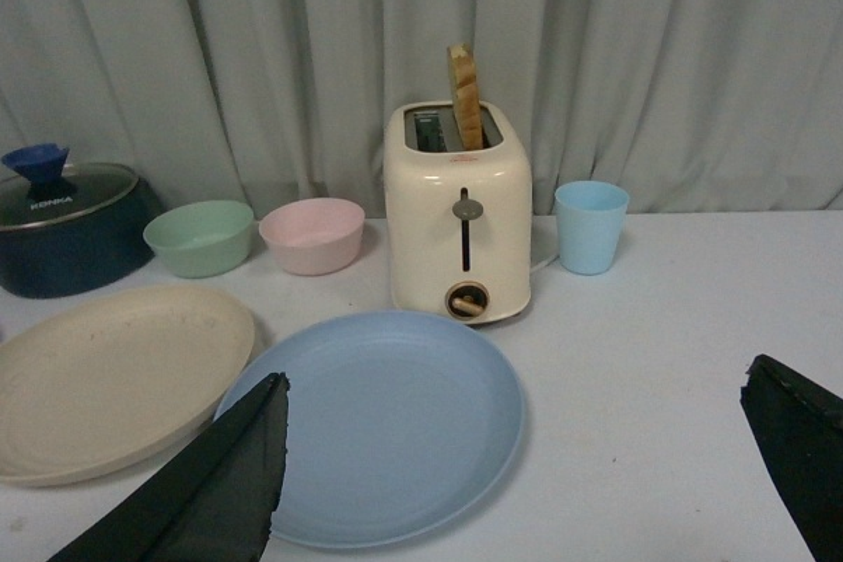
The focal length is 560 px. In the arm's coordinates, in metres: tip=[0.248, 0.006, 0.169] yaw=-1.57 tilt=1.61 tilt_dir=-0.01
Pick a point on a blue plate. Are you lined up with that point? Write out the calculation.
Blue plate: pixel (380, 425)
Where the gripper would land if it went straight down: below the image
Gap right in the image ≈ -0.067 m
Gap up in the image ≈ 0.235 m
Image right, in the arm's axes = (cos(yaw), sin(yaw)) = (cos(-1.57), sin(-1.57)) = (0.001, -1.000)
Image up, in the arm's axes = (-sin(yaw), cos(yaw)) = (1.000, 0.001)
Move = gap right * image right + gap up * image up = -0.067 * (0.001, -1.000) + 0.235 * (1.000, 0.001) = (0.235, 0.067) m
New position = tip + move = (0.248, 0.006) + (0.235, 0.067) = (0.483, 0.073) m
Length of the move = sqrt(0.235^2 + 0.067^2) = 0.244 m
Lined up (within 0.02 m)? 0.244 >= 0.02, so no
